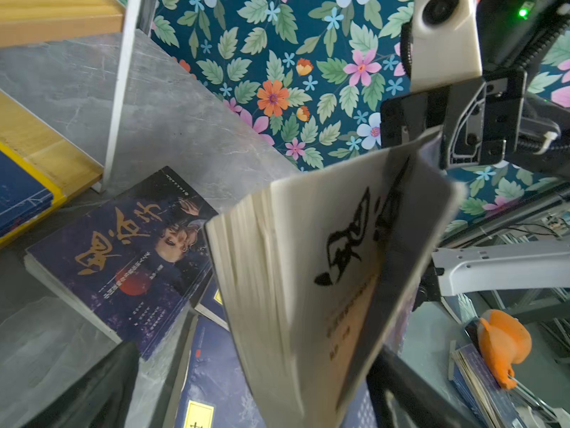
A card covers exactly one half of the image, right or left. Which half must it be if the navy book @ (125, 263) is hidden? Answer: Left
Moving the navy book which way, right or left, would make it more off-centre in the picture? Answer: Left
